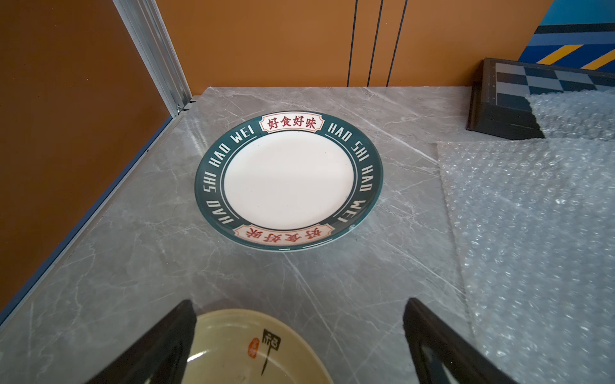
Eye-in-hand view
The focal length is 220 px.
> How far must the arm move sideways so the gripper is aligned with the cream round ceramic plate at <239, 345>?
4.1 centimetres left, roughly.
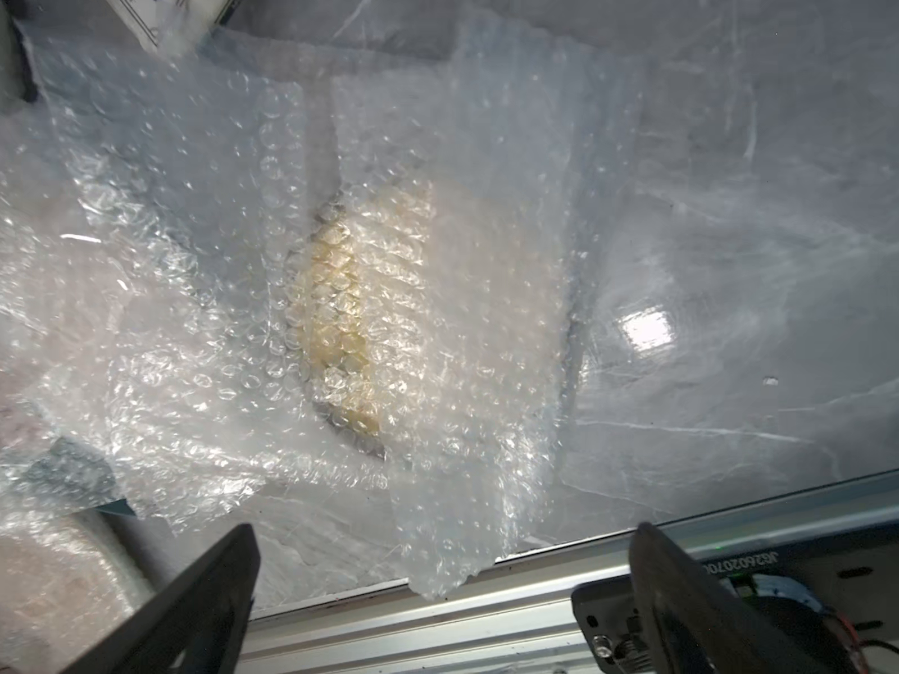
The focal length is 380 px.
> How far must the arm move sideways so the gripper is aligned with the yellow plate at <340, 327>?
5.2 centimetres left, roughly.
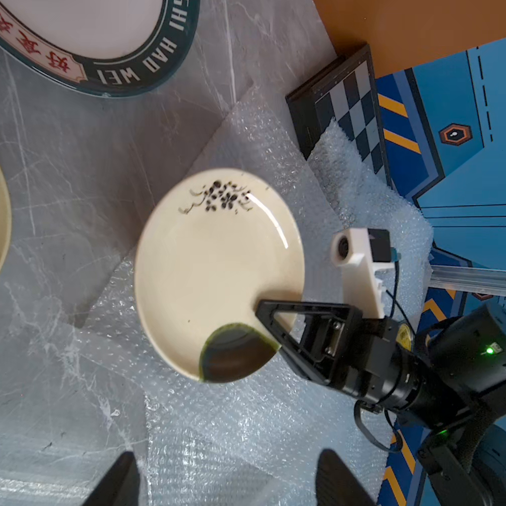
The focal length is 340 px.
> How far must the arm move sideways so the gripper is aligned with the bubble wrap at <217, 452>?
1.5 centimetres left, roughly.
